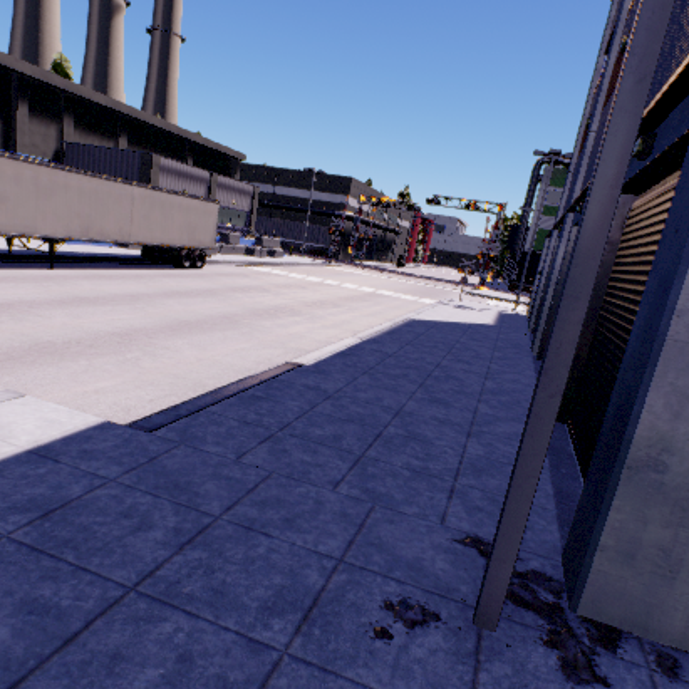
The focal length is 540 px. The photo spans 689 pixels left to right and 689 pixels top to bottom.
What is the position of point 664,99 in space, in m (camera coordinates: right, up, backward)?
(3.65, 2.78, -6.49)

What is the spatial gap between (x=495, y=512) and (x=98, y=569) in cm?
429

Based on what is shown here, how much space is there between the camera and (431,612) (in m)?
4.20

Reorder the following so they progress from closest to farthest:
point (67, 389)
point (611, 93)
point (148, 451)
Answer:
point (148, 451) < point (67, 389) < point (611, 93)

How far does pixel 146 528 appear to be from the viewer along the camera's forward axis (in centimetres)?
463

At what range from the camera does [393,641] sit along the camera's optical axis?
380cm

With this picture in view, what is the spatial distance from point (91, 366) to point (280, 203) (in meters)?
67.8

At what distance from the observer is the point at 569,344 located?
369 centimetres

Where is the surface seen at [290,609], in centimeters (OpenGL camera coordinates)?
(-41, -202, -394)

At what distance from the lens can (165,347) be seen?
12160 mm

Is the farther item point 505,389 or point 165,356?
point 505,389

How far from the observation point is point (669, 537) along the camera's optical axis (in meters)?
4.23

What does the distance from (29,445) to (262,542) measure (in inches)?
120

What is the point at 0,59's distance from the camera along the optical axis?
1347 inches

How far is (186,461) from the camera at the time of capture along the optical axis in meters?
6.07

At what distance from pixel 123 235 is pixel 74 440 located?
20.7 meters

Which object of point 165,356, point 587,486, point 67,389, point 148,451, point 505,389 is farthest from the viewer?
point 505,389

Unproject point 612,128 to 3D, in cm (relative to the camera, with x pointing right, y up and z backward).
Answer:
(165, 132, -347)

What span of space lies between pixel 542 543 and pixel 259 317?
46.2 feet

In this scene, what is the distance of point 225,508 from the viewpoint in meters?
5.20

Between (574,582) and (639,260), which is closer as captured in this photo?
(574,582)

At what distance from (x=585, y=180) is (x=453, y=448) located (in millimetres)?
12754

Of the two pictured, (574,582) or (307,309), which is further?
(307,309)
